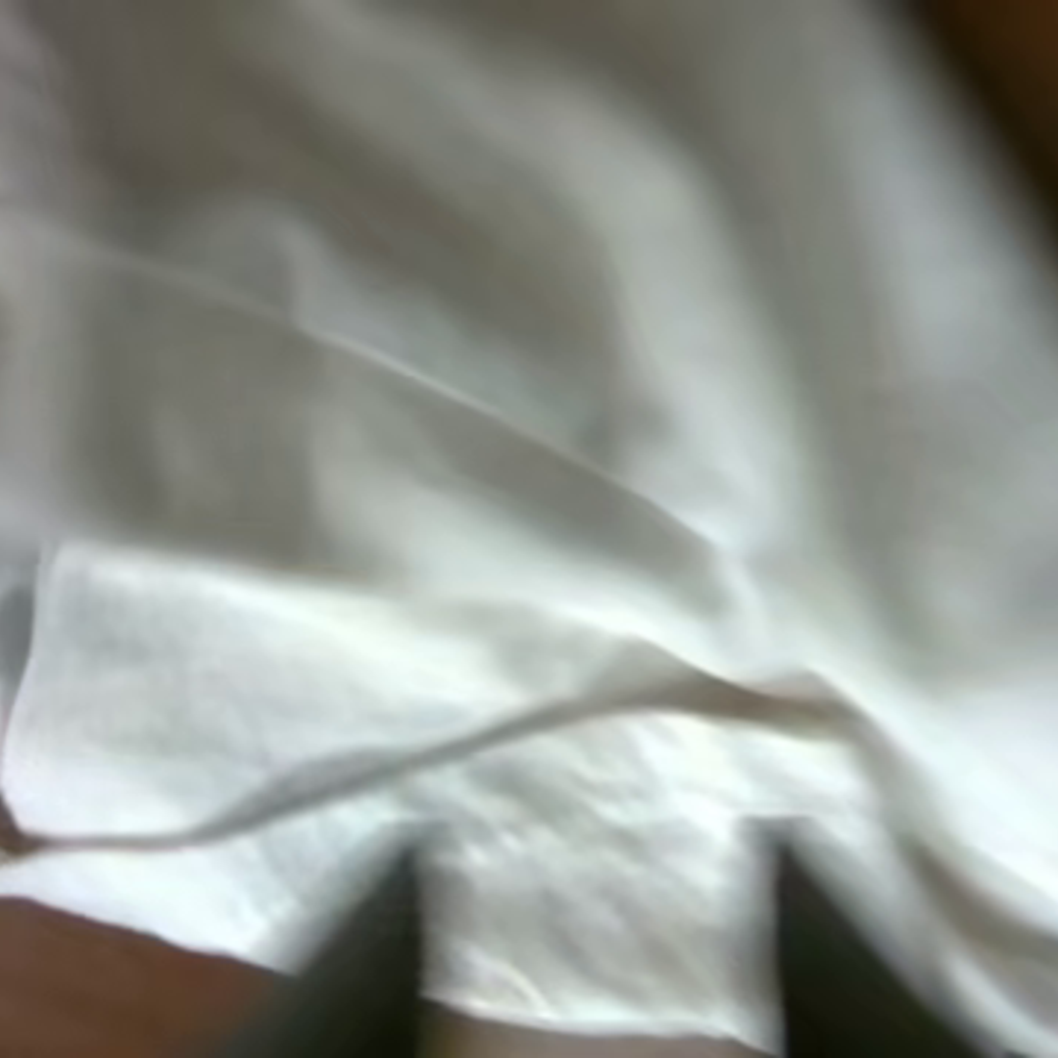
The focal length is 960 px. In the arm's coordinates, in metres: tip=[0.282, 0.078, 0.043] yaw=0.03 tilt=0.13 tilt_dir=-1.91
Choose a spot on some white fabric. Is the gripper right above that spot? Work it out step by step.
White fabric: pixel (559, 398)
Spot straight below the gripper: (619, 550)
Offset right in the image ≈ -0.009 m
Offset up in the image ≈ 0.025 m
Image right, in the arm's axes = (cos(yaw), sin(yaw)) = (cos(0.03), sin(0.03)) = (1.000, 0.030)
Image up, in the arm's axes = (-sin(yaw), cos(yaw)) = (-0.030, 1.000)
Move = offset right * image right + offset up * image up = -0.009 * (1.000, 0.030) + 0.025 * (-0.030, 1.000) = (-0.010, 0.025) m
Target = tip + move = (0.282, 0.078) + (-0.010, 0.025) = (0.272, 0.103) m
Distance to move = sqrt((-0.010)^2 + 0.025^2) = 0.027 m
Lined up (within 0.02 m)? 0.027 >= 0.02, so no
